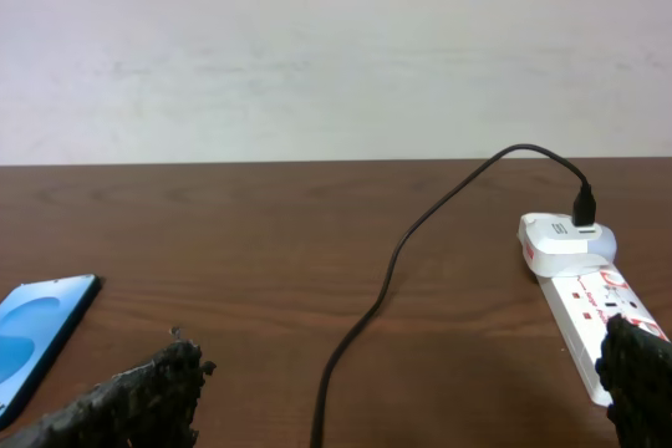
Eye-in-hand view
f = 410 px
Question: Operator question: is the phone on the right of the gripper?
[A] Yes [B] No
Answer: [B]

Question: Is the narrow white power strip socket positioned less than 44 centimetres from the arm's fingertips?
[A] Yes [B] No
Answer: [A]

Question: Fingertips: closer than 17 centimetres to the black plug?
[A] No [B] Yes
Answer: [A]

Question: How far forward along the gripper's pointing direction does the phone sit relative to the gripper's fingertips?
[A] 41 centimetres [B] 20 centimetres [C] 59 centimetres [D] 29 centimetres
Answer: [B]

